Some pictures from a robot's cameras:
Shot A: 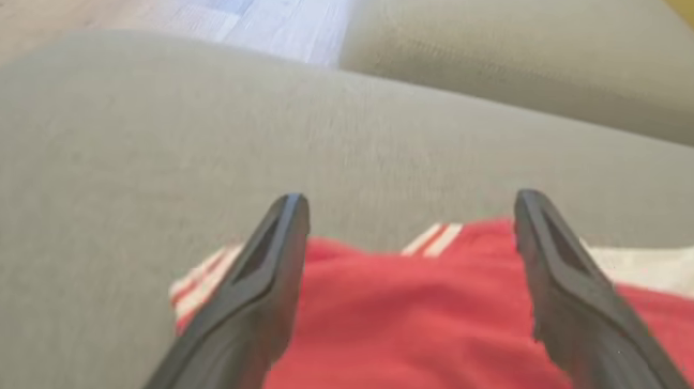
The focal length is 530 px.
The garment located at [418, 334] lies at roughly 183 mm from the camera.
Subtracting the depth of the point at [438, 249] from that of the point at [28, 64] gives 104 mm.
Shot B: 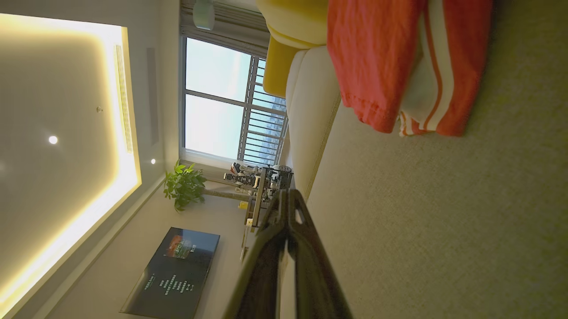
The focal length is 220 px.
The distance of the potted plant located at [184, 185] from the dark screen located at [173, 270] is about 1483 mm.
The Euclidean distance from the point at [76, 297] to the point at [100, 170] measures 1436 mm.
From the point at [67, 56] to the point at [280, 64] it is 2135 mm.
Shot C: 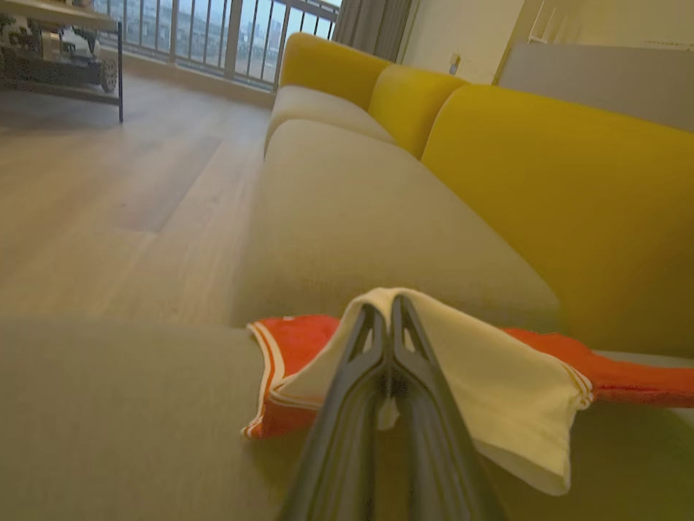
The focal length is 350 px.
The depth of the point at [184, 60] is 3317 mm.
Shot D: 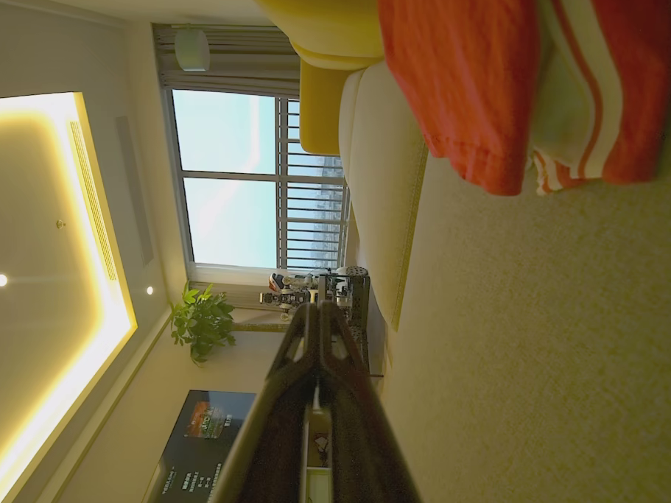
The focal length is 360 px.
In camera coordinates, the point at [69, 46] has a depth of 2678 mm.
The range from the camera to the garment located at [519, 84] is 153 mm.
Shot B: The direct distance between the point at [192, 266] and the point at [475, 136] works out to 3067 mm.
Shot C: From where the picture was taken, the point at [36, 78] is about 2031 mm away.
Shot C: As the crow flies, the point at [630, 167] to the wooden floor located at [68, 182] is 1563 mm.
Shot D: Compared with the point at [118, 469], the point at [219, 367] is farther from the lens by 1068 mm.
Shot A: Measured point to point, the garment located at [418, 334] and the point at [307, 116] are 192 mm apart.
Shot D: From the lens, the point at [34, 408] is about 2316 mm away.
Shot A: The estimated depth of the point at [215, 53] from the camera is 395 mm.
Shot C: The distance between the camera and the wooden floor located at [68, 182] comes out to 1233 mm.
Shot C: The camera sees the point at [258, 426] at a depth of 224 mm.
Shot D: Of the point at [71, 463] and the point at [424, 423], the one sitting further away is the point at [71, 463].
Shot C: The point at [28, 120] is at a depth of 1598 mm.
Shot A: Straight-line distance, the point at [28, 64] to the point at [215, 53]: 118 mm.
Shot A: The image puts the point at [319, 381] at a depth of 175 mm.
